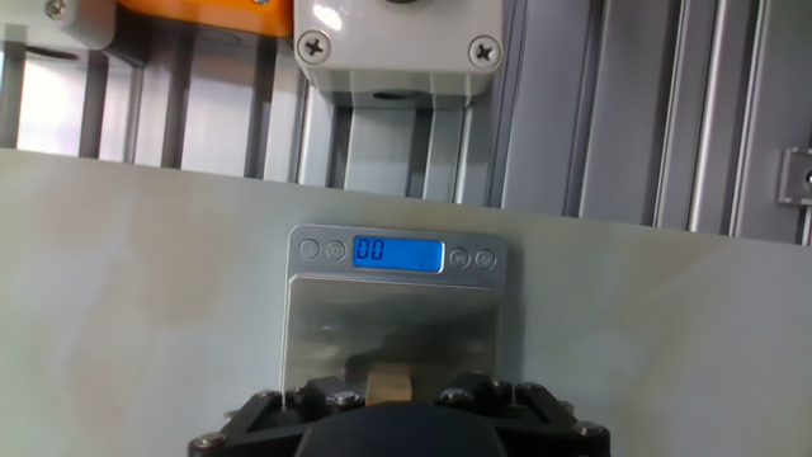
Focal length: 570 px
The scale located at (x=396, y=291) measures 0.064 meters across.
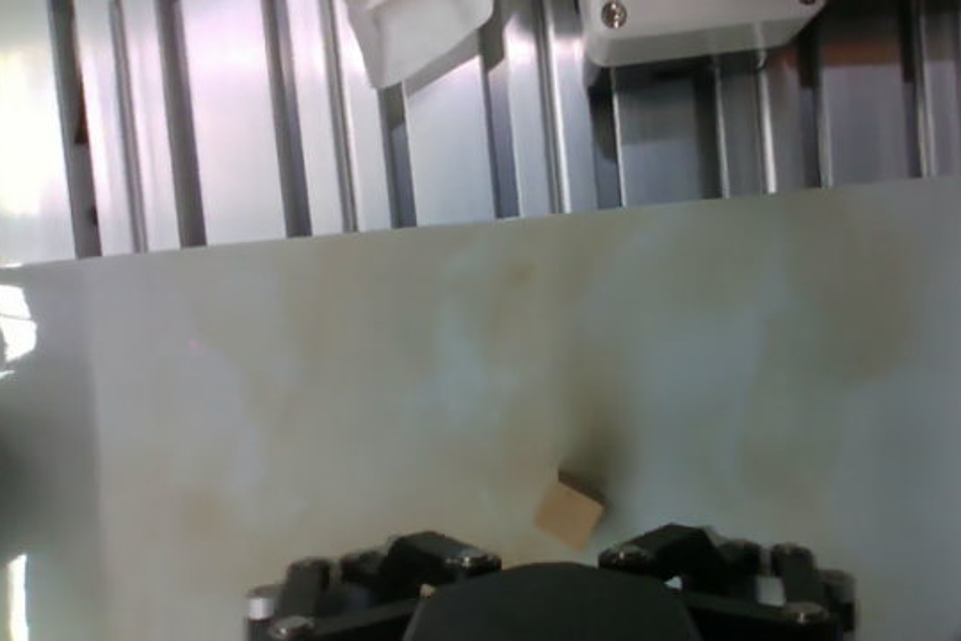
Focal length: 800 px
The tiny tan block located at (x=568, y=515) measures 0.022 meters across.
